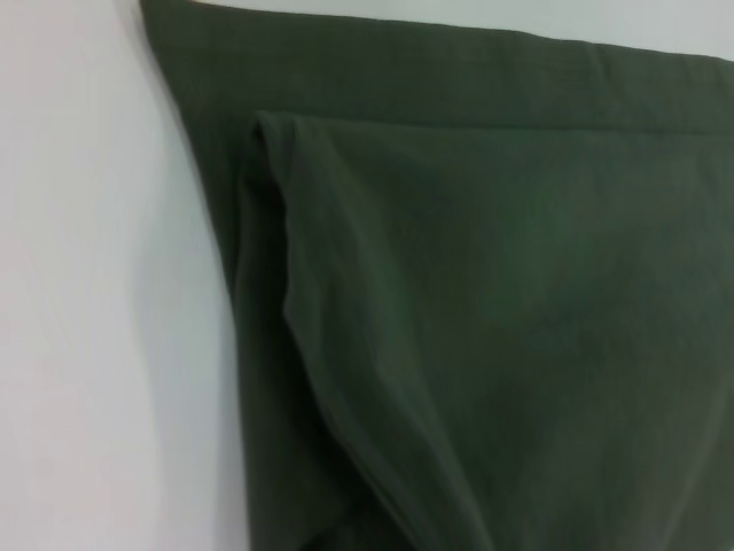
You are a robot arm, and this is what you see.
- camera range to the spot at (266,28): 11 in
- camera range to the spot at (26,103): 9 in
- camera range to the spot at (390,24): 12 in
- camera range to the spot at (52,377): 8 in
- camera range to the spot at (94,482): 8 in
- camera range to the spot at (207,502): 8 in
